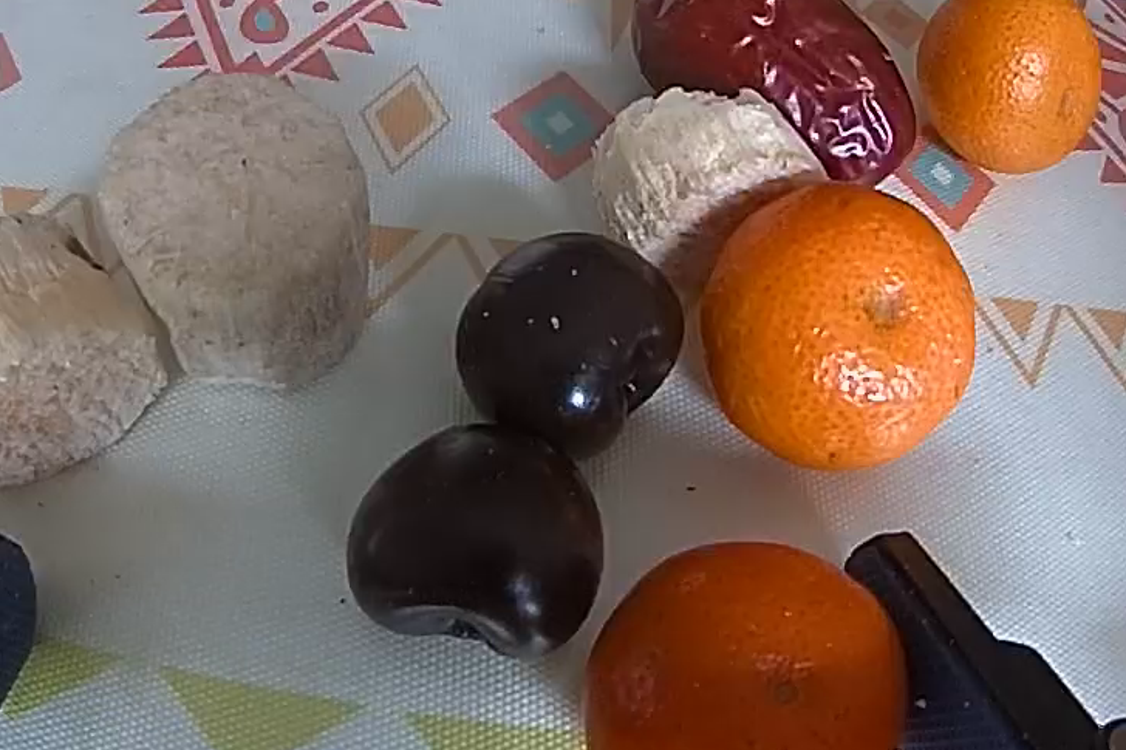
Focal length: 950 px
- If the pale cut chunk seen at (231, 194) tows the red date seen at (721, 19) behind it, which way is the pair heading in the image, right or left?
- left
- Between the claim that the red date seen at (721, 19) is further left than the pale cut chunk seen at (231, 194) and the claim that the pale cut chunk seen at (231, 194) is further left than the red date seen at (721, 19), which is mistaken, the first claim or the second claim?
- the first claim
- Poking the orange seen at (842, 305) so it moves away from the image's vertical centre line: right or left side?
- left
